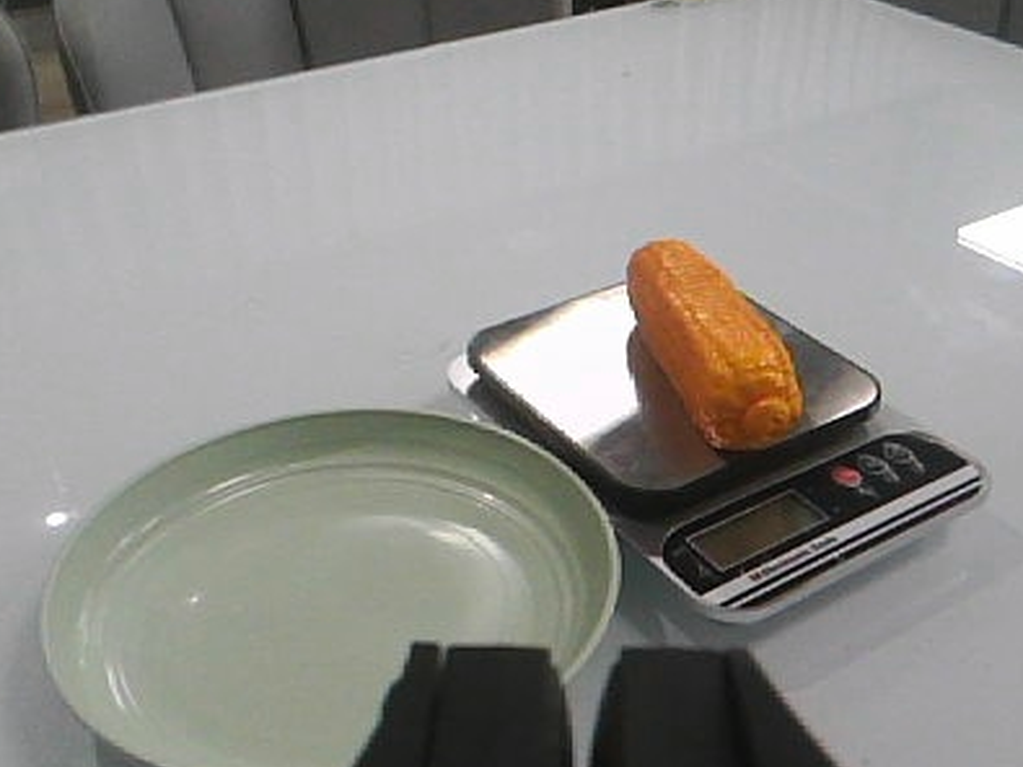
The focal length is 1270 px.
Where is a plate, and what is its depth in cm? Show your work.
Location: (236, 607)
Edge pixels: (71, 705), (572, 474)
Apparent size = √((572 - 71)² + (705 - 474)²) = 552 px
Actual size ≈ 19.1 cm
Distance = focal length · actual size / apparent size = 1270 · 19.1 / 552 = 43.9 cm
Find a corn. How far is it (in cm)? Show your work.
Location: (726, 361)
Edge pixels: (665, 371), (760, 313)
Apparent size = √((760 - 665)² + (371 - 313)²) = 111 px
Actual size ≈ 4.3 cm
Distance = focal length · actual size / apparent size = 1270 · 4.3 / 111 = 49.2 cm
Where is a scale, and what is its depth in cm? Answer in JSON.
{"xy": [749, 529], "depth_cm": 47.2}
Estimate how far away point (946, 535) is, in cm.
51.0
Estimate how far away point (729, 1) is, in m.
1.101
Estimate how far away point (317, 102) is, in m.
0.899
